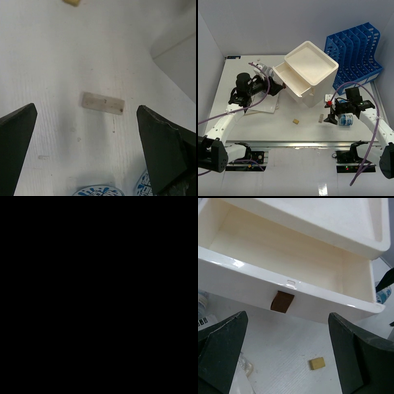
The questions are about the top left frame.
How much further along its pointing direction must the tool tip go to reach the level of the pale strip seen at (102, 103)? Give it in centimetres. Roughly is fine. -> The pale strip seen at (102, 103) lies ahead of the gripper tips, along the gripper axis, by 7 centimetres.
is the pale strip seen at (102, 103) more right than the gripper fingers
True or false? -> true
